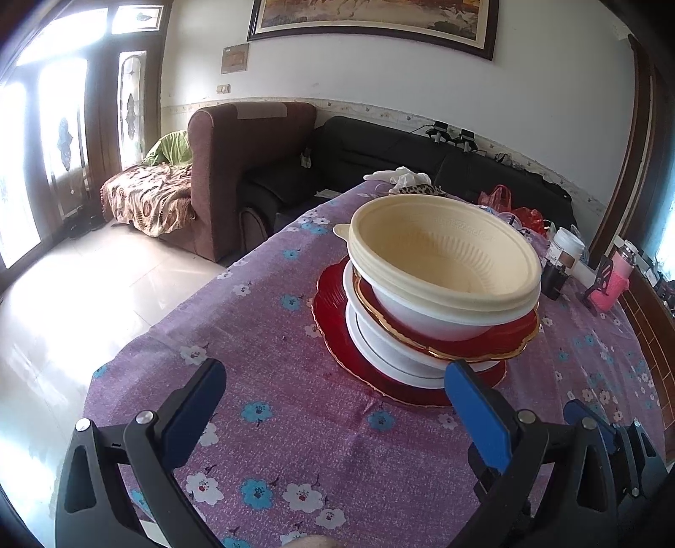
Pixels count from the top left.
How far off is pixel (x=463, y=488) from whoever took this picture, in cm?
roughly 14.3 centimeters
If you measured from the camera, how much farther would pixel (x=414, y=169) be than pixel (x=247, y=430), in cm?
roughly 123.2 centimeters
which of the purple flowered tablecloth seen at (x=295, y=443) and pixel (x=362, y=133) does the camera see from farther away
pixel (x=362, y=133)
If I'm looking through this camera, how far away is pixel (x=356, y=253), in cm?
roughly 15.8 centimeters
